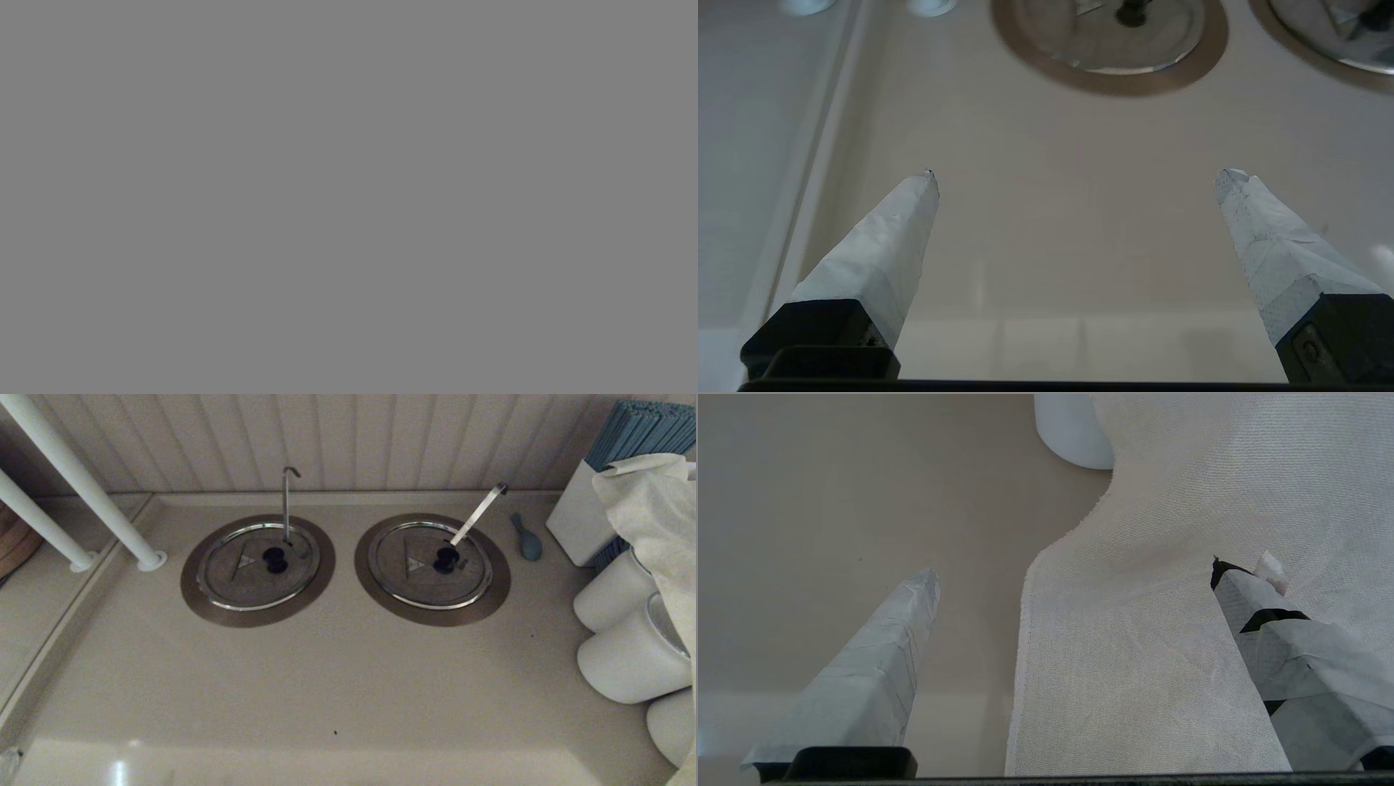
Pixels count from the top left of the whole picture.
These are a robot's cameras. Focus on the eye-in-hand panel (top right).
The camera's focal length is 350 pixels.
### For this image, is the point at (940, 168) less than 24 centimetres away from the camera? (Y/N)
N

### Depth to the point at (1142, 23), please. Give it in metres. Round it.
0.44

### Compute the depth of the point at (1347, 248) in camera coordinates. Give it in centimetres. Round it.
33

